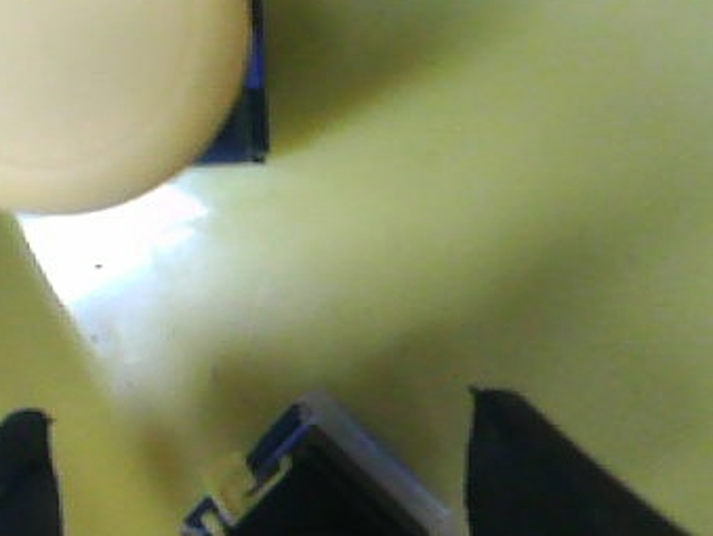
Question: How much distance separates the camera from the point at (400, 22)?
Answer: It's roughly 6.9in from the lens.

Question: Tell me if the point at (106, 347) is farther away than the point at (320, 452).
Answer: yes

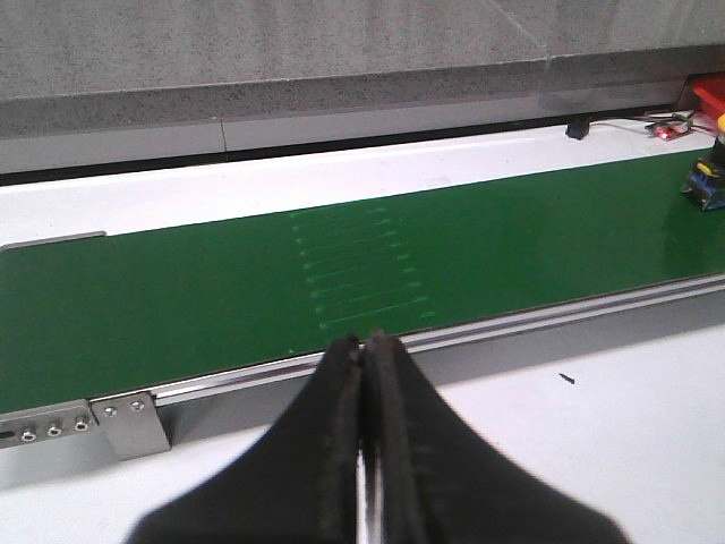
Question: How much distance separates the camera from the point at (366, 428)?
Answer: It's roughly 4.3in from the lens.

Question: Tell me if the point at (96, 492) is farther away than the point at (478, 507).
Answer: yes

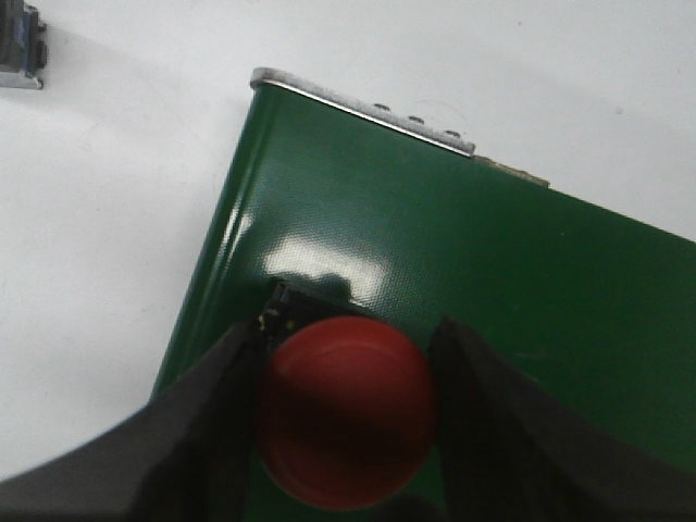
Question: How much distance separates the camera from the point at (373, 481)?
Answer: It's roughly 4.4in from the lens.

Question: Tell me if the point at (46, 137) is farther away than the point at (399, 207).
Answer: yes

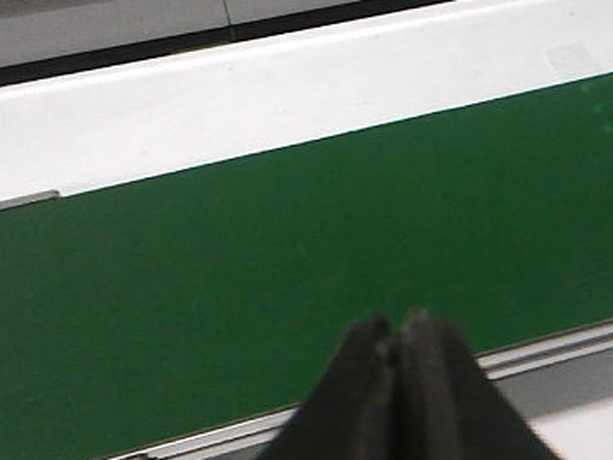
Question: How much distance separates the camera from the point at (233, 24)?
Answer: It's roughly 24.3in from the lens.

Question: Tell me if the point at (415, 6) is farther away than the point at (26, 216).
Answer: yes

